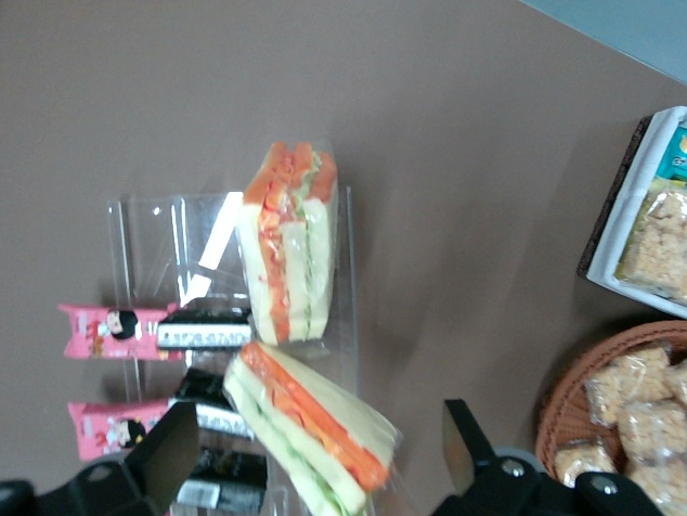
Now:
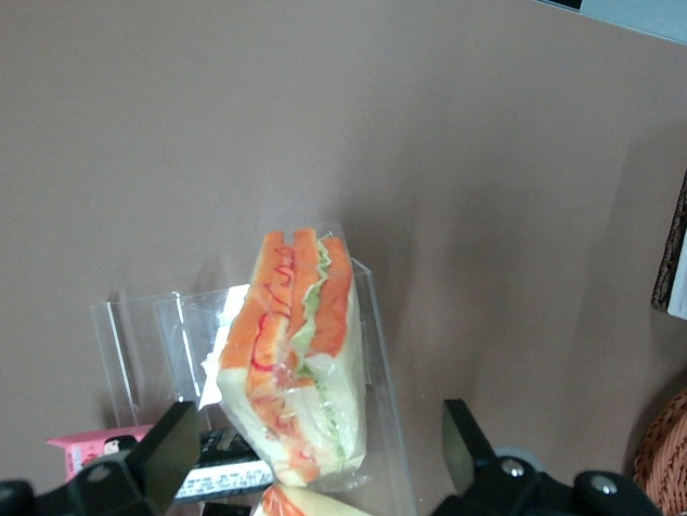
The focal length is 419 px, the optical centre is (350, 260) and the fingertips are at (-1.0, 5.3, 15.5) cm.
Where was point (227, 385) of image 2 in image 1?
[241, 217]
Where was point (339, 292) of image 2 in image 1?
[327, 179]
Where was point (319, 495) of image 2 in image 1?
[286, 355]
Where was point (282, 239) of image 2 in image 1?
[285, 147]
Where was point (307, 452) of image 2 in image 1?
[285, 301]
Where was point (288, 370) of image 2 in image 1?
[287, 212]
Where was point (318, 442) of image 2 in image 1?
[295, 292]
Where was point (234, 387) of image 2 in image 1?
[247, 219]
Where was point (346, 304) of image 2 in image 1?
[331, 186]
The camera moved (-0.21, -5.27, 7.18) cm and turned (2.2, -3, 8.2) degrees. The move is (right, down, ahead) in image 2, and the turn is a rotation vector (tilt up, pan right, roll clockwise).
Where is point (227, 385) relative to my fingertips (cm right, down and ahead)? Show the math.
In image 1: (241, 217)
Lens distortion: small
With the camera's turn undone = (241, 217) rotated by (-2.2, 3, -8.2) degrees = (261, 248)
Disparity in y = 248 − 385 = -137 px
Pixels from centre = 248 − 260 = -12 px
Depth = (focal length × move down − pixels from centre × move ahead) ÷ disparity = (419 × (-5.27) − (-12) × 7.18) ÷ (-137) = (-2208.13 − (-86.16)) ÷ (-137) = -2121.97 ÷ (-137) = 15.5 cm
Right of the camera = (x − centre x) × depth ÷ focal length = (227 − 350) × 15.5 ÷ 419 = -4.6 cm
Down from the camera = (y − centre y) × depth ÷ focal length = (385 − 260) × 15.5 ÷ 419 = 4.6 cm
Offset = (right, down, depth) − fingertips = (-4.6, 4.6, 15.5) − (-1.0, 5.3, 15.5) = (-3.6, -0.7, 0.0) cm
Is that point where the fingertips would close? maybe
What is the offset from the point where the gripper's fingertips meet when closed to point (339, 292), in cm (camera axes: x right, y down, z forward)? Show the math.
In image 1: (327, 179)
Lens distortion: small
With the camera's turn undone = (327, 179) rotated by (-2.2, 3, -8.2) degrees = (339, 198)
Disparity in y = 198 − 292 = -94 px
Pixels from centre = 198 − 260 = -62 px
Depth = (focal length × move down − pixels from centre × move ahead) ÷ disparity = (419 × (-5.27) − (-62) × 7.18) ÷ (-94) = (-2208.13 − (-445.16)) ÷ (-94) = -1762.97 ÷ (-94) = 18.8 cm
Right of the camera = (x − centre x) × depth ÷ focal length = (339 − 350) × 18.8 ÷ 419 = -0.5 cm
Down from the camera = (y − centre y) × depth ÷ focal length = (292 − 260) × 18.8 ÷ 419 = 1.4 cm
Offset = (right, down, depth) − fingertips = (-0.5, 1.4, 18.8) − (-1.0, 5.3, 15.5) = (0.5, -3.9, 3.3) cm
Is that point where the fingertips would close? no
